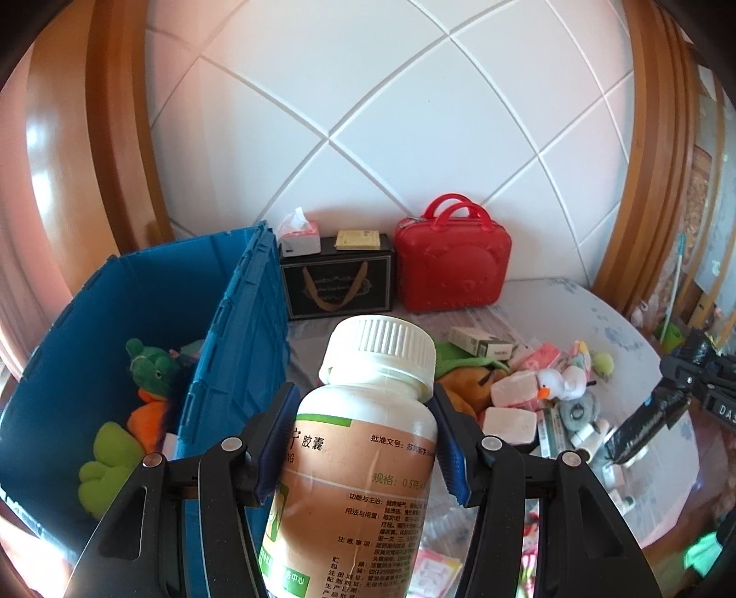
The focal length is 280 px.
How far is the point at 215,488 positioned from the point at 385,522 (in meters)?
0.05

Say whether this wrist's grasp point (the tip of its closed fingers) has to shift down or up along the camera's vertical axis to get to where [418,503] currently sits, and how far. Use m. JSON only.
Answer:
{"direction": "down", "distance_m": 0.026}

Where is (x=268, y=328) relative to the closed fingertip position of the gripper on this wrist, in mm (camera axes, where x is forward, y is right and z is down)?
(252, -132, -14)

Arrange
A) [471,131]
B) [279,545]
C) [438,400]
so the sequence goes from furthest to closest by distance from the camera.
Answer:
[471,131]
[438,400]
[279,545]

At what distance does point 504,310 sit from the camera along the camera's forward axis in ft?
2.50

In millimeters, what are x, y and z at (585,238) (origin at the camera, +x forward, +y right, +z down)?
(825, 872, -293)

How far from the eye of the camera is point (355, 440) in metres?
0.07

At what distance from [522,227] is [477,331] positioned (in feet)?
1.43

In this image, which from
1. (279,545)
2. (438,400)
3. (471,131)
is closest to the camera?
(279,545)

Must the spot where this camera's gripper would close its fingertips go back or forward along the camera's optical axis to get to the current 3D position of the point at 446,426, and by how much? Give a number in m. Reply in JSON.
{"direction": "back", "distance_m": 0.042}

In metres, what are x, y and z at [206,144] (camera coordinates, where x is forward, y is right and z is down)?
(0.524, -0.384, -0.416)

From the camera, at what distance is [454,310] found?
2.493 ft

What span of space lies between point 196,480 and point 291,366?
0.56 meters

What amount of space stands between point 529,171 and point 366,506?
91.1cm

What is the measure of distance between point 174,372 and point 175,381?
0.69 inches

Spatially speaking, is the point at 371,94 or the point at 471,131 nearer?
the point at 371,94

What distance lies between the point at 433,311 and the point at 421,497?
683 mm

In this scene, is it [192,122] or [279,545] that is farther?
[192,122]

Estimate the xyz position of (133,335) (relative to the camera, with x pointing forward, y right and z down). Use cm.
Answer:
(49.1, -52.6, 4.9)

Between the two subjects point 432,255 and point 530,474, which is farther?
point 432,255

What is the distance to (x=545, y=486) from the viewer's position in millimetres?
61

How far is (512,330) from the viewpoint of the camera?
69.4cm

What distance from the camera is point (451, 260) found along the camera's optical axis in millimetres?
631

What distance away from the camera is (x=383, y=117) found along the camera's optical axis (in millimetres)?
555

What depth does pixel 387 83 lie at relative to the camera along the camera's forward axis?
1.635 ft

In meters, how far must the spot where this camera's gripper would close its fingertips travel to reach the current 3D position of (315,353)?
0.53

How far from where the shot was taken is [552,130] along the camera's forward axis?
0.57 m
